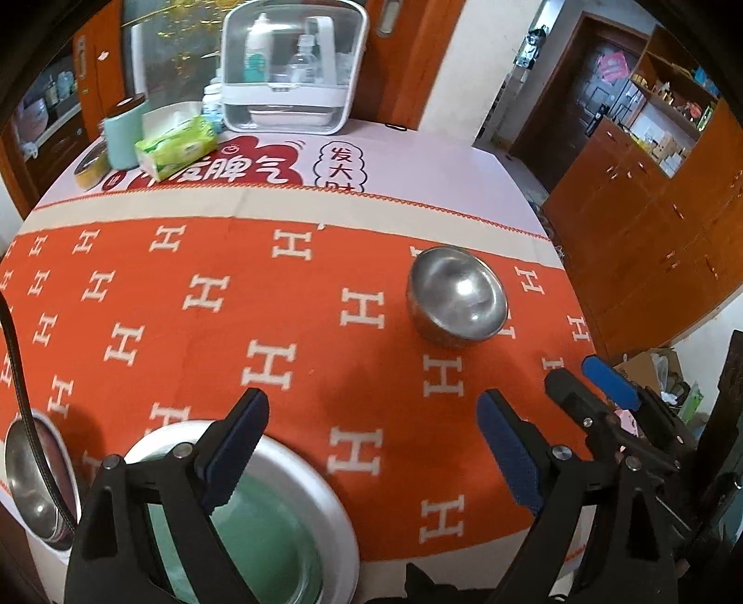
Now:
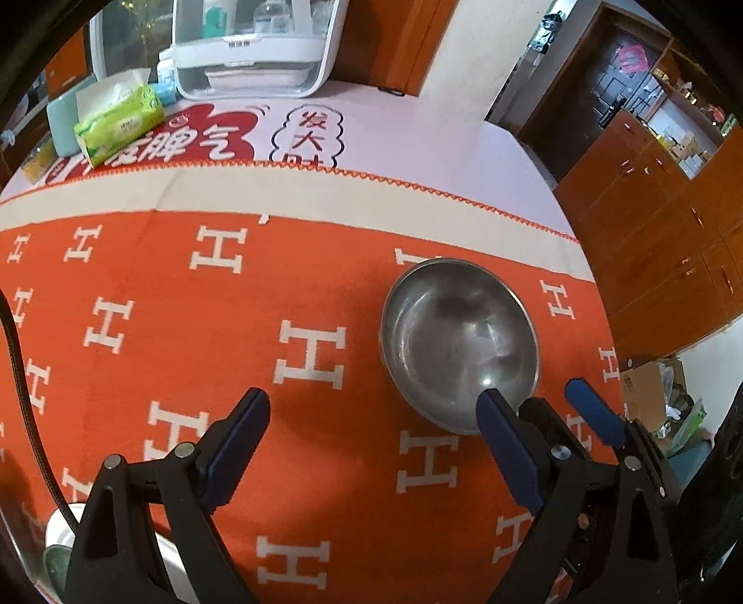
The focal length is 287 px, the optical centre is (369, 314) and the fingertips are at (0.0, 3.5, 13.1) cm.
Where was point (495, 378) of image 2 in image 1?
[478, 314]
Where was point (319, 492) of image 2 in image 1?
[373, 394]
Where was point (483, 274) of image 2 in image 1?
[466, 256]
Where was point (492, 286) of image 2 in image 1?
[473, 264]
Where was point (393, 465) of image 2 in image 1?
[420, 377]
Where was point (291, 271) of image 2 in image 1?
[344, 259]
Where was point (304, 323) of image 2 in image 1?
[357, 290]
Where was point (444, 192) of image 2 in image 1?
[441, 208]
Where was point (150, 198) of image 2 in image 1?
[227, 208]
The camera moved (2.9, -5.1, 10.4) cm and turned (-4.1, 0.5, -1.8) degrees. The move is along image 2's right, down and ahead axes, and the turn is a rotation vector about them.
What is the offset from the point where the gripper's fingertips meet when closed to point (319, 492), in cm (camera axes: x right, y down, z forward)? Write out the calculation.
Match in image 1: (373, 394)
Lens distortion: too large to triangulate
Depth ~ 14.0 cm
Right of the camera ~ -2.9 cm
Down from the camera ~ 10.2 cm
Offset = (right, down, depth) - fingertips = (-2.9, 10.2, 14.0) - (0.0, 3.5, 13.1) = (-2.9, 6.7, 0.9) cm
Between the fingers? no
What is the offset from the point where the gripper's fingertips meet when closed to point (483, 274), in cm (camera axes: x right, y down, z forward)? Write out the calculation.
Match in image 1: (466, 256)
Lens distortion: too large to triangulate
Depth ~ 18.5 cm
Right of the camera ~ 7.8 cm
Down from the camera ~ -2.7 cm
Offset = (right, down, depth) - fingertips = (7.8, -2.7, 18.5) - (0.0, 3.5, 13.1) = (7.8, -6.2, 5.4) cm
Between the fingers? no
